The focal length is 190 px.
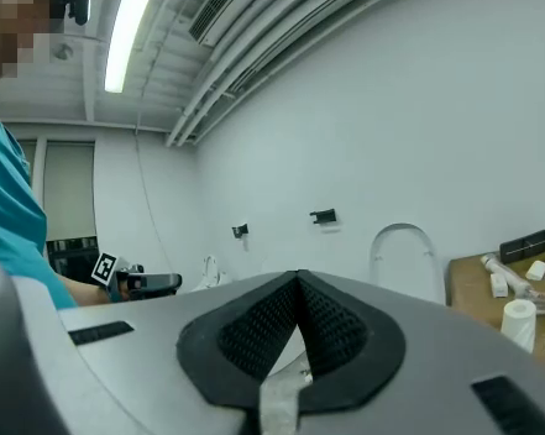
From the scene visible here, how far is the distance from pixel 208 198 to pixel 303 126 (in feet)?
6.232

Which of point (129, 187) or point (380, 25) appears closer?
point (380, 25)

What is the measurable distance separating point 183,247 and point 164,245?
26.7 centimetres

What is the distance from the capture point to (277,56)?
139.5 cm

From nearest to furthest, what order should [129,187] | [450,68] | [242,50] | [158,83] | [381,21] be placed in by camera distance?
[450,68] < [381,21] < [242,50] < [158,83] < [129,187]

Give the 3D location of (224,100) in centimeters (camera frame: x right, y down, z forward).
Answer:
(-65.2, -144.2, 206.2)

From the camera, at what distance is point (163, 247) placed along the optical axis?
2544 millimetres

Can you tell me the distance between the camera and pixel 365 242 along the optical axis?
3.984 ft

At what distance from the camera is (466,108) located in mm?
590

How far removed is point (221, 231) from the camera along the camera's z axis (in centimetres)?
261.4

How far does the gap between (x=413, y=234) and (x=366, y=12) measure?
1651 millimetres

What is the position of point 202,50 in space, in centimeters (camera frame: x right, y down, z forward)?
(-80.8, -168.6, 144.0)

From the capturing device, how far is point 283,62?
1.321 m

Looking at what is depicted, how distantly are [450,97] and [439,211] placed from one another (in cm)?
69.0

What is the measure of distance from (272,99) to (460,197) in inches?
68.65

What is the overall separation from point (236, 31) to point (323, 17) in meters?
0.732

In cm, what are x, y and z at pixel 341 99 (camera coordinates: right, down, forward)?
(49.6, -85.4, 112.6)

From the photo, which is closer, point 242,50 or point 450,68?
point 450,68

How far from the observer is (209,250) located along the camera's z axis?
294.0 cm

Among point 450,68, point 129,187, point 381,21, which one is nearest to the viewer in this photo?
point 450,68

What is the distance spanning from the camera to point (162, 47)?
4.097 feet

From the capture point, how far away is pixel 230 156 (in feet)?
7.291

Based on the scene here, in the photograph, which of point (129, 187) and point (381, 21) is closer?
point (381, 21)
